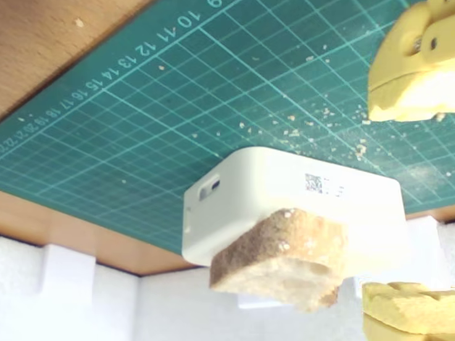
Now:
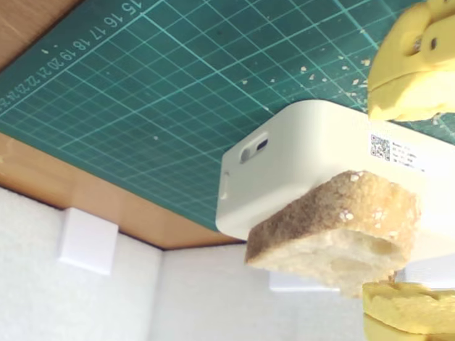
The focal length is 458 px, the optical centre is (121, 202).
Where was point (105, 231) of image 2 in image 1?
[84, 264]
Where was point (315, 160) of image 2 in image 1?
[258, 198]
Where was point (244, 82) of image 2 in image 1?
[195, 135]
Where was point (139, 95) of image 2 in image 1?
[107, 148]
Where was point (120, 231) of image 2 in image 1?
[97, 262]
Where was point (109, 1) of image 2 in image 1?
[75, 81]
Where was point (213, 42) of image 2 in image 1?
[164, 108]
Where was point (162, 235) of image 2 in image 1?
[136, 263]
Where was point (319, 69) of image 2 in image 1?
[254, 124]
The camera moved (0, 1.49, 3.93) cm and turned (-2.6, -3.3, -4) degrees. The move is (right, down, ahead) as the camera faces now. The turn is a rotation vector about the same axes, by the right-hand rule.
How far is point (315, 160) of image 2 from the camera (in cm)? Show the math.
In image 1: (258, 198)
Lens distortion: small
Corrected for the turn = (258, 198) rotated by (2.6, 3.3, 4) degrees = (288, 188)
Parallax in y = 188 - 160 = 28 px
Pixels from centre = 188 - 202 = -14 px
Depth = (focal length * move down - pixels from centre * move ahead) / parallax = (458 * 1.49 - (-14) * 3.93) / 28 = (682.42 - (-55.02)) / 28 = 737.44 / 28 = 26.3 cm
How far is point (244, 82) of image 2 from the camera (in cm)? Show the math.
In image 1: (195, 135)
Lens distortion: small
Corrected for the turn = (195, 135) rotated by (2.6, 3.3, 4) degrees = (228, 119)
Parallax in y = 119 - 82 = 37 px
Pixels from centre = 119 - 202 = -83 px
Depth = (focal length * move down - pixels from centre * move ahead) / parallax = (458 * 1.49 - (-83) * 3.93) / 37 = (682.42 - (-326.19)) / 37 = 1008.61 / 37 = 27.3 cm
